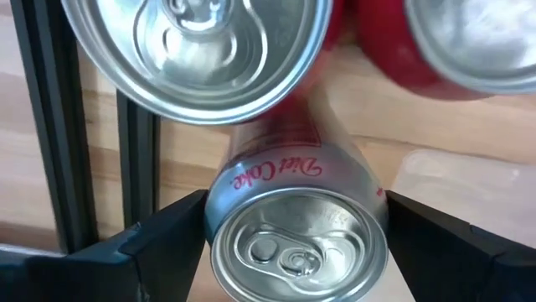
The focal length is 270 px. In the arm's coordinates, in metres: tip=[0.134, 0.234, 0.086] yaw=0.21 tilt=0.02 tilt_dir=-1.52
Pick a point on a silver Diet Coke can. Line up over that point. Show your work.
Silver Diet Coke can: at (292, 226)
Where the gripper would land: (295, 200)
Offset right in the picture ≈ -0.003 m
Offset up in the picture ≈ 0.008 m, after correcting for the viewing angle (in raw pixels, the point is below the landing spot)
Picture right, in the arm's axes = (cos(yaw), sin(yaw)) = (cos(0.21), sin(0.21)) = (0.978, 0.208)
Picture up, in the arm's axes = (-sin(yaw), cos(yaw)) = (-0.208, 0.978)
Move = offset right × picture right + offset up × picture up = -0.003 × (0.978, 0.208) + 0.008 × (-0.208, 0.978) = (-0.005, 0.007) m
Target = tip + move = (0.134, 0.234) + (-0.005, 0.007) = (0.129, 0.241) m
Length of the move = √((-0.005)² + 0.007²) = 0.009 m
Lined up already (within 0.02 m)? 0.009 < 0.02, so yes
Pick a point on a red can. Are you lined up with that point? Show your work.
Red can: at (435, 42)
Where the gripper would land: (295, 200)
Offset right in the picture ≈ 0.026 m
Offset up in the picture ≈ 0.058 m
Picture right, in the arm's axes = (cos(yaw), sin(yaw)) = (cos(0.21), sin(0.21)) = (0.978, 0.208)
Picture up, in the arm's axes = (-sin(yaw), cos(yaw)) = (-0.208, 0.978)
Move = offset right × picture right + offset up × picture up = 0.026 × (0.978, 0.208) + 0.058 × (-0.208, 0.978) = (0.013, 0.062) m
Target = tip + move = (0.134, 0.234) + (0.013, 0.062) = (0.147, 0.296) m
Length of the move = √(0.013² + 0.062²) = 0.063 m
Lined up (within 0.02 m)? 0.063 ≥ 0.02, so no
